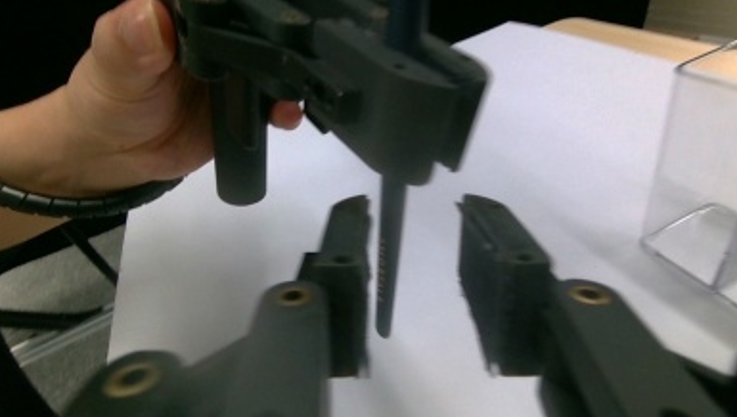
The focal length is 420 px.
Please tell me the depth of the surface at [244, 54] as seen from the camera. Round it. 10 cm
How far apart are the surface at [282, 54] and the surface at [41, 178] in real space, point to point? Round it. 18 cm
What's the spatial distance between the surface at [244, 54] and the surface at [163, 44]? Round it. 4 cm
